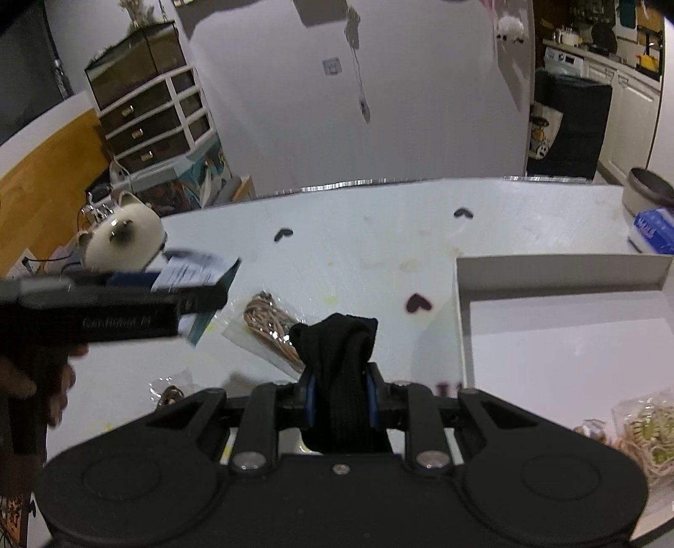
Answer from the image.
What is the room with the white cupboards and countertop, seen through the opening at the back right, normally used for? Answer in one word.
Cooking

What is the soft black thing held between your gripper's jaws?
A piece of black fabric

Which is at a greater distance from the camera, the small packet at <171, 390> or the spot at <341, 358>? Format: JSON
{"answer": "small packet"}

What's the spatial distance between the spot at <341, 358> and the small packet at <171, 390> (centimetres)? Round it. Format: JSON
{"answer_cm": 25}

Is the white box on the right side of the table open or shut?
Open

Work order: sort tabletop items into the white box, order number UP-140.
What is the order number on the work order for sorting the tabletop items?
The order number is UP-140.

